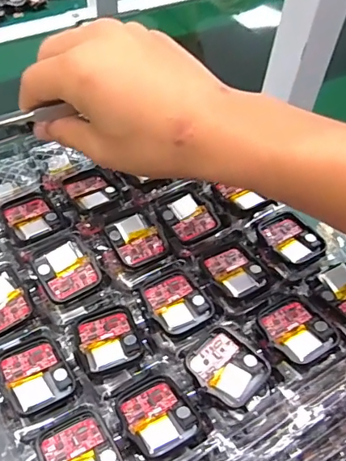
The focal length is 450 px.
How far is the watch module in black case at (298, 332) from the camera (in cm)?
27.8
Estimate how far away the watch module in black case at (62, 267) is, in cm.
29.7
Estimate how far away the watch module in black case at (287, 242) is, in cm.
31.9
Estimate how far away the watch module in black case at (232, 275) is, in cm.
30.5
